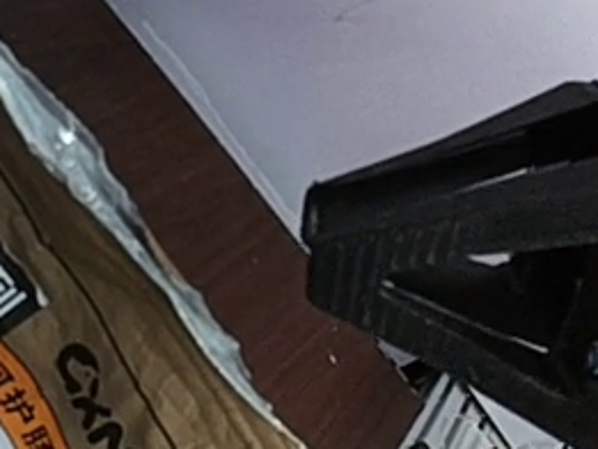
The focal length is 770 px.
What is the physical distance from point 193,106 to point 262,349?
26.2cm

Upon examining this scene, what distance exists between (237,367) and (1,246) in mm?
70

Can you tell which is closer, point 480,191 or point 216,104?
point 480,191

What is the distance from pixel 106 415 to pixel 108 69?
0.55m

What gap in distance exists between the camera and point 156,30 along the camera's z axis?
0.79 meters

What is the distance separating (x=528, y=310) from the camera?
169 mm

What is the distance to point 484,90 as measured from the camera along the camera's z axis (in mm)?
678

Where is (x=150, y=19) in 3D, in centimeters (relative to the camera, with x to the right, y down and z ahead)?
(-15.6, -21.9, 79.1)

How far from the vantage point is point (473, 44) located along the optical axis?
665 mm

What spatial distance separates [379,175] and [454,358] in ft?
0.15

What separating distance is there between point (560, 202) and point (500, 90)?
22.12 inches

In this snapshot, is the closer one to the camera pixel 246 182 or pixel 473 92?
pixel 473 92

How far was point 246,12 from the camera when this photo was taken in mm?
744

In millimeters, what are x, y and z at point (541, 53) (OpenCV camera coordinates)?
(215, -143, 643)

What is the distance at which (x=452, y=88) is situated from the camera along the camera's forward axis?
68.9 centimetres

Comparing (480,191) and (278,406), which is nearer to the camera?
(480,191)

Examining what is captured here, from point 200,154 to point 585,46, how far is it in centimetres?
36.2

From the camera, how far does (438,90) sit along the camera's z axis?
69.5 cm

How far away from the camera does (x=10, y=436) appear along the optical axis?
204mm

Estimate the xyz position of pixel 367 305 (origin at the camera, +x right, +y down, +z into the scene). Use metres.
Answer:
(0.014, 0.016, 0.156)

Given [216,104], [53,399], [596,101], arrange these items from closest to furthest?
[596,101], [53,399], [216,104]

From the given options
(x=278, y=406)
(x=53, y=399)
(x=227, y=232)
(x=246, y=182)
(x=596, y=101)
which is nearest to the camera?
(x=596, y=101)

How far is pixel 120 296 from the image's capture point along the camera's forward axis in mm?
181
